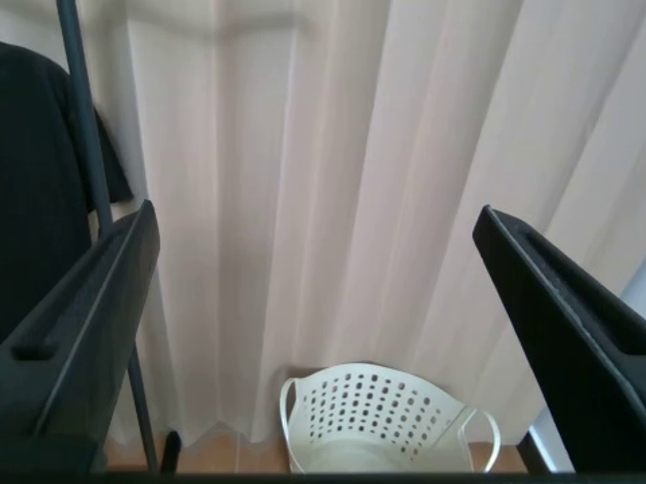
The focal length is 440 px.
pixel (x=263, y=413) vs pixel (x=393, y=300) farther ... Pixel (x=263, y=413)
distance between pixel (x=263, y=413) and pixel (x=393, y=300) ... 462 mm
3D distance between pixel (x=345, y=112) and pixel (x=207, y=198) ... 300 mm
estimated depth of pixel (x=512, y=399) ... 1168 mm
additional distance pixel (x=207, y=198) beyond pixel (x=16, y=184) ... 236 mm
